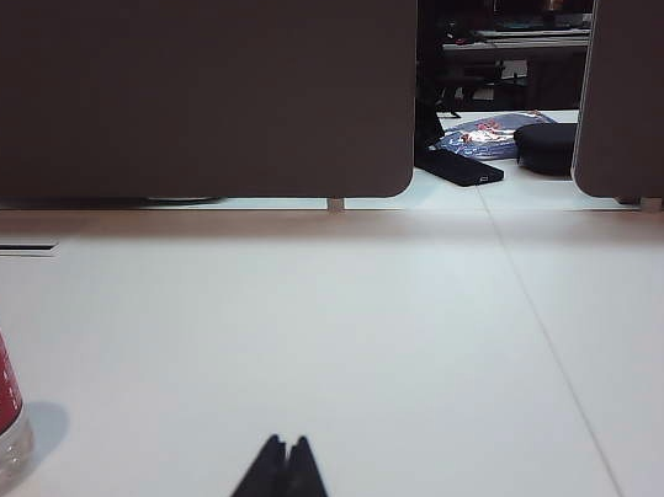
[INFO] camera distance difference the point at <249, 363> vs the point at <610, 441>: 0.091 m
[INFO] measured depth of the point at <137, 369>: 0.441 m
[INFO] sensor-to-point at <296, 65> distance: 0.669 m
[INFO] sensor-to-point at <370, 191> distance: 0.736 m
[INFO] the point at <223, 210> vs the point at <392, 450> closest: the point at <392, 450>
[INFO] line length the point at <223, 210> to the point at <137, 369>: 0.369 m
